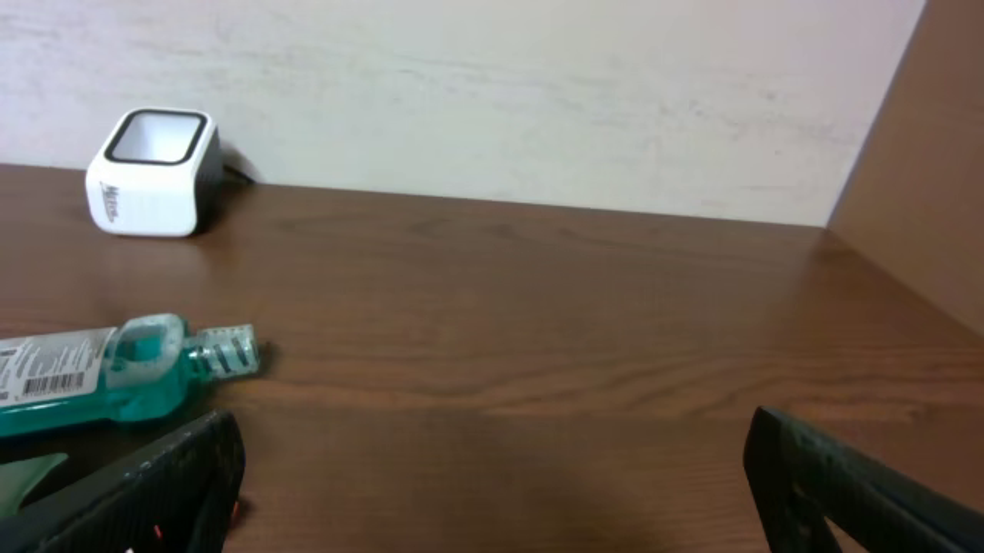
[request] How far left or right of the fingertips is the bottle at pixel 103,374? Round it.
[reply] Something like 8 inches to the left.
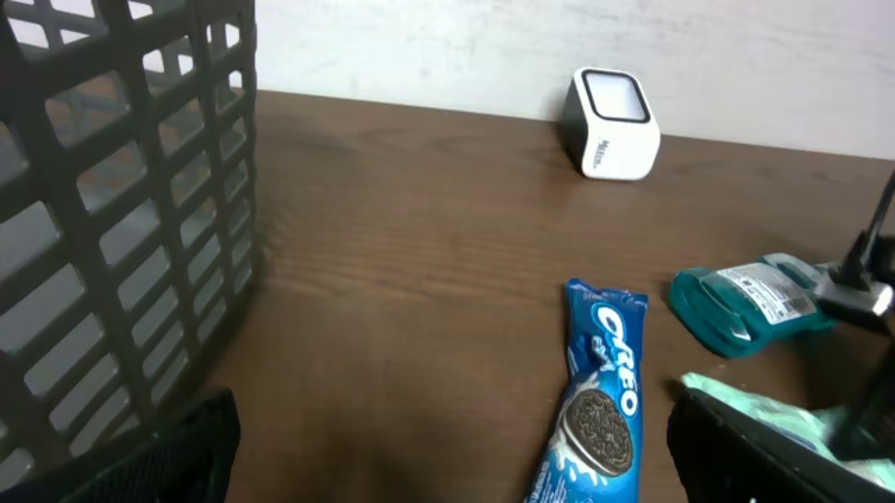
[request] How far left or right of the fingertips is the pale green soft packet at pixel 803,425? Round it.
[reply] Something like 9 inches to the right.
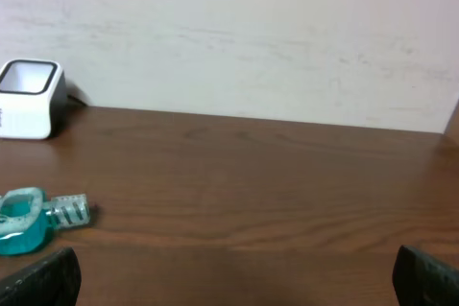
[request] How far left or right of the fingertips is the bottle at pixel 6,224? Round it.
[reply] Something like 8 inches to the left.
